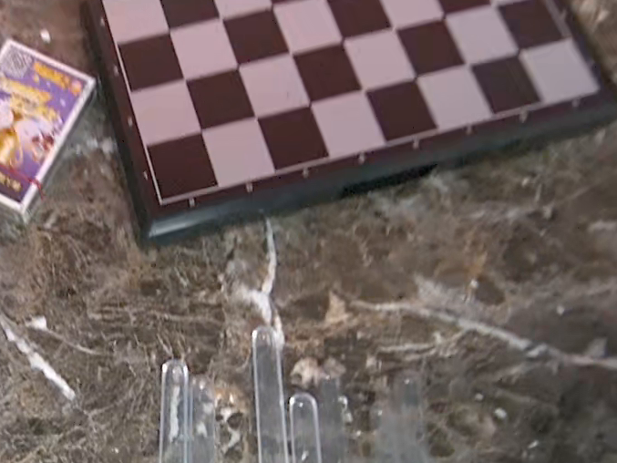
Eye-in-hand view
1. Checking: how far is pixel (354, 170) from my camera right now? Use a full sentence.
The range from the camera to pixel (354, 170) is 35.3 centimeters.
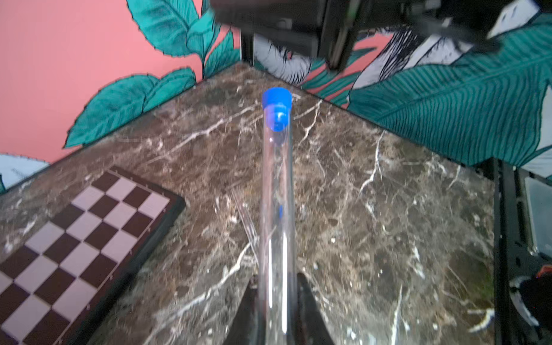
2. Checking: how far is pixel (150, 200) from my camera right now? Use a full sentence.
The range from the camera to pixel (150, 200) is 31.6 centimeters.
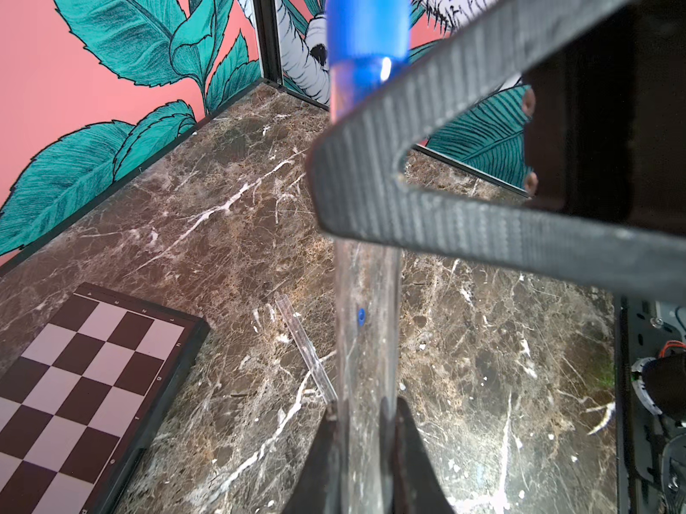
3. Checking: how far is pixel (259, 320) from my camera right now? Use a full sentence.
The range from the camera to pixel (259, 320) is 35.8 centimeters.
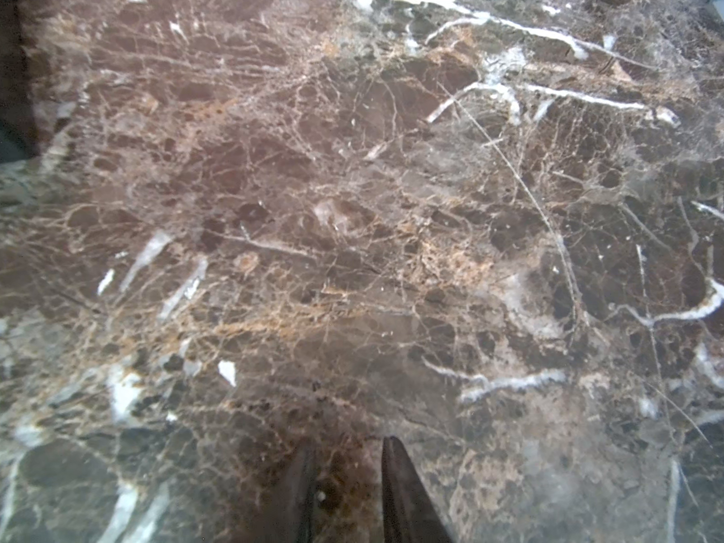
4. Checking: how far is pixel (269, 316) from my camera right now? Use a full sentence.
The range from the camera to pixel (269, 316) is 10.7 centimeters.
